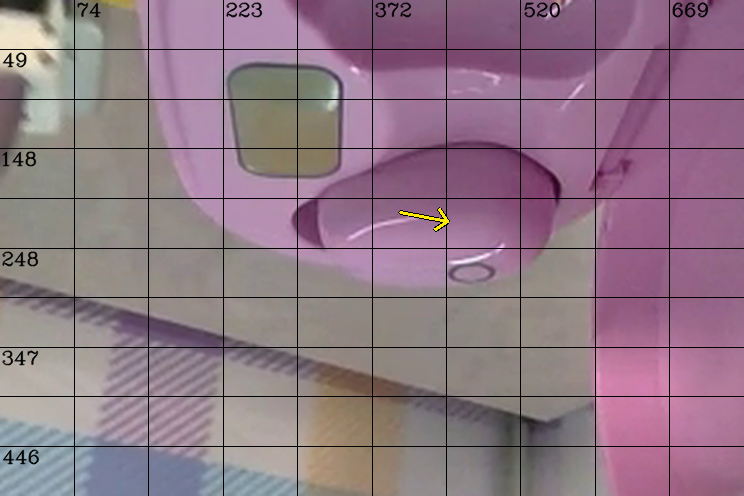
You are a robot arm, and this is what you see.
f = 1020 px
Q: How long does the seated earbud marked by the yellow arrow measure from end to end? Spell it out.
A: Two centimetres
